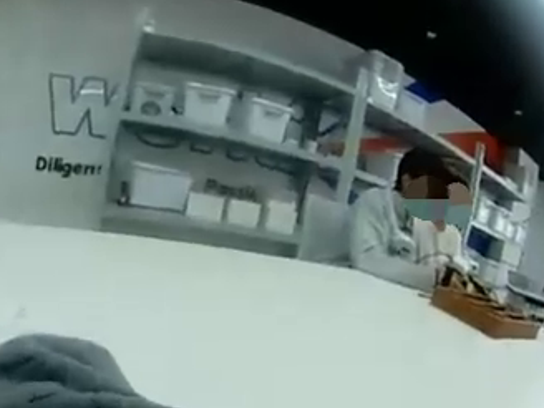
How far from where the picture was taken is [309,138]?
2968 mm

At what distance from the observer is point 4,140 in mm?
1981

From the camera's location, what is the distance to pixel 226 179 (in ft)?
9.01

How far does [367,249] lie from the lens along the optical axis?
1.30 metres

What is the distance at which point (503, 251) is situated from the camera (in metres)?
3.88

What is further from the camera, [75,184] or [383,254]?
[75,184]

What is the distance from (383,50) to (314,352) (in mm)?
3489

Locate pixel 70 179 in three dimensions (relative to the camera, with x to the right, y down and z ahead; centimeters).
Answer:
(-143.3, -24.1, 226.0)

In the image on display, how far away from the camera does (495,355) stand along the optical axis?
0.56 meters

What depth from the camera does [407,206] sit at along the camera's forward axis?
1.41 m

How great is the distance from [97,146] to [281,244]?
1.64 meters

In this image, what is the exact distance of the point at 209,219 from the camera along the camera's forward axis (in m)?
2.23

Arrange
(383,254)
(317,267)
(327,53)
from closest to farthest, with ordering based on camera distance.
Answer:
(317,267)
(383,254)
(327,53)

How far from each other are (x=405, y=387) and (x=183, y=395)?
0.866ft

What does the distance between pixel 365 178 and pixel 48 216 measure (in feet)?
7.65

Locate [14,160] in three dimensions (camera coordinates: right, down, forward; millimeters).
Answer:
(-1804, -435, 2038)

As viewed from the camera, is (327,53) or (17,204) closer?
(17,204)

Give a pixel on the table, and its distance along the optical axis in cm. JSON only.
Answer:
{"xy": [359, 359], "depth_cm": 41.0}
